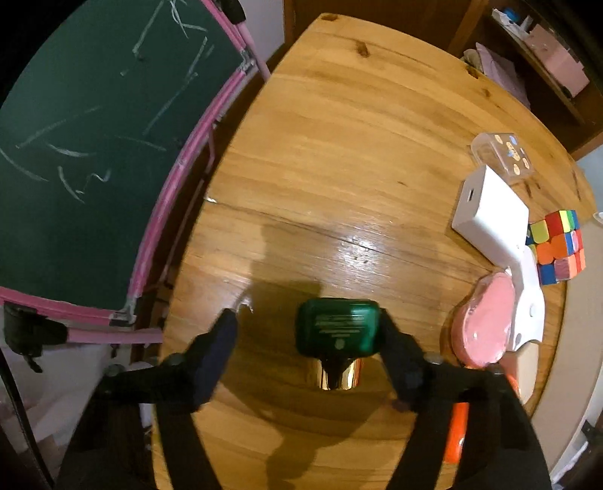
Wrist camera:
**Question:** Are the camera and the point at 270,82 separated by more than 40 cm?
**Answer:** No

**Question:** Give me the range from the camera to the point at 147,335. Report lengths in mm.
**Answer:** That's 305 mm.

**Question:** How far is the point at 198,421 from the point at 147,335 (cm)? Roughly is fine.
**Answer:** Looks like 27 cm.

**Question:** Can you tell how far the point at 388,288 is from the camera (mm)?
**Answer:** 132 mm from the camera.

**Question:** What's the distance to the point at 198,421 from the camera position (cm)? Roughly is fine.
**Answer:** Roughly 12 cm from the viewpoint.

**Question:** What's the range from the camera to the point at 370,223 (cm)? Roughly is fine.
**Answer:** Depth: 14 cm.

